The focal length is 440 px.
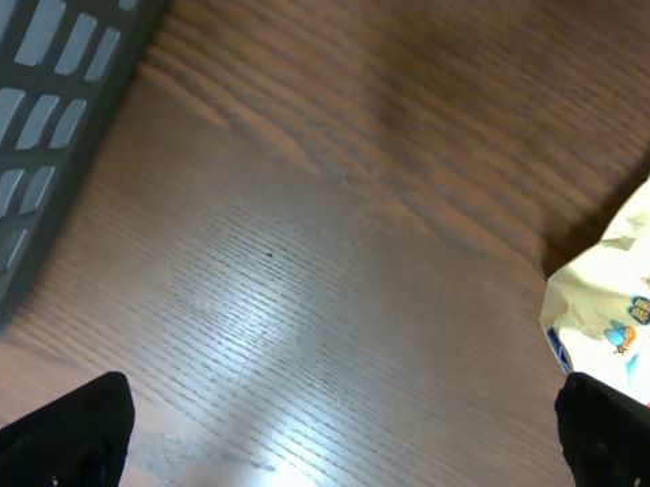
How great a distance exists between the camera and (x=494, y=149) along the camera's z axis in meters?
0.24

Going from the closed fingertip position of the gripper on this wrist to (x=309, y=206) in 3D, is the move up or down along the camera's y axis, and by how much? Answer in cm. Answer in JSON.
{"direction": "up", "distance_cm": 5.6}

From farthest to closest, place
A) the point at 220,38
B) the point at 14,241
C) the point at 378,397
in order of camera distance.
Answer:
the point at 378,397 → the point at 220,38 → the point at 14,241

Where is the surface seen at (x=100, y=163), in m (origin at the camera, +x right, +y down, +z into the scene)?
(-0.133, -0.048, 0.264)

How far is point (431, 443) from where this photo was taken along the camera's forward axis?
272 millimetres

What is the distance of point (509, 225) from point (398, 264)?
0.219 ft

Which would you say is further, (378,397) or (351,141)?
(378,397)

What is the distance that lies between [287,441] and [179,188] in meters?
0.17

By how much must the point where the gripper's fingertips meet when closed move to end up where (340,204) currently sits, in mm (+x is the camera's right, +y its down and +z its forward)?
(7, -56, 159)

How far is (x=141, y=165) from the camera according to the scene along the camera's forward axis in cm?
26.2

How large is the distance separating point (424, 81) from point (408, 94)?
0.01 metres

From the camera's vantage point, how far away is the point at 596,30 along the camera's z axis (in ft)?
0.74

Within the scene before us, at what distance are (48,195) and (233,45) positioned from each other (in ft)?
0.41

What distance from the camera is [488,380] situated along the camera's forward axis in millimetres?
262

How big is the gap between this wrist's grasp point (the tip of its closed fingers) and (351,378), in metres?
0.18

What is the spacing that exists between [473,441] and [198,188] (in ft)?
0.75

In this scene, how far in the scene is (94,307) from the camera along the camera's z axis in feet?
0.92

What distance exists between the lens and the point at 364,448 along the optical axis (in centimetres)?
27.7

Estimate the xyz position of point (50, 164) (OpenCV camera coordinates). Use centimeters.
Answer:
(-13.1, -3.8, 21.4)

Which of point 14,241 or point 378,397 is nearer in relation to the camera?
point 14,241

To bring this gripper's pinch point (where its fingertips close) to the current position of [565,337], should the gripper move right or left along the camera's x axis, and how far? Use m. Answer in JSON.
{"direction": "right", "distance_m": 0.115}

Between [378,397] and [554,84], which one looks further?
[378,397]

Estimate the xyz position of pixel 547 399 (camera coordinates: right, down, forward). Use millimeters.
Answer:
(135, 95, 260)

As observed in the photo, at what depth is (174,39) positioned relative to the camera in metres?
0.25

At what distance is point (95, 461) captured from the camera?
8.5 centimetres

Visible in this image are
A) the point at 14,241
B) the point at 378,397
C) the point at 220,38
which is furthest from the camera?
the point at 378,397

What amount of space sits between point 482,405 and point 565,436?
0.19 m
